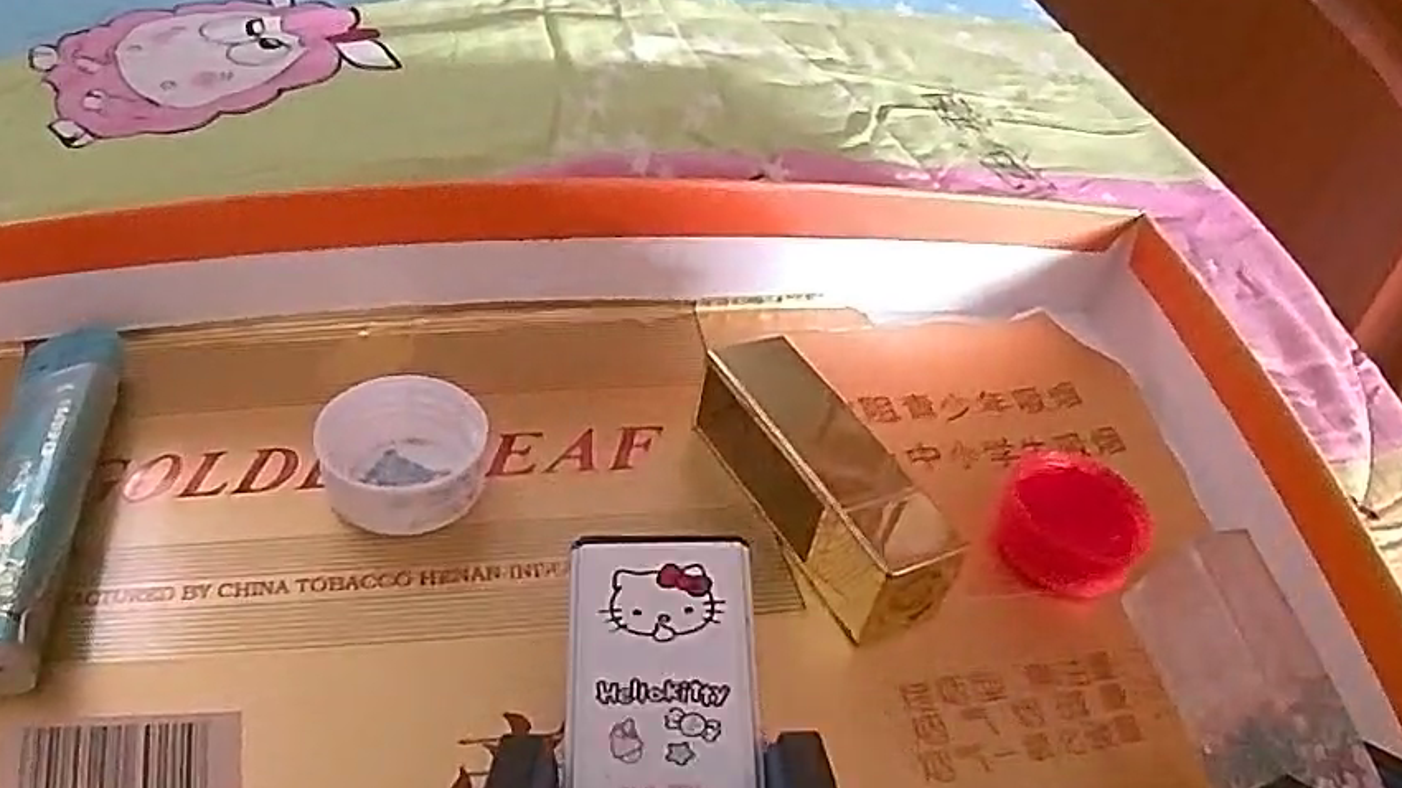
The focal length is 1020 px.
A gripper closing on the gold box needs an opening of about 1 inch.
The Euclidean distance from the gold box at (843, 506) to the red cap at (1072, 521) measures 2 inches.
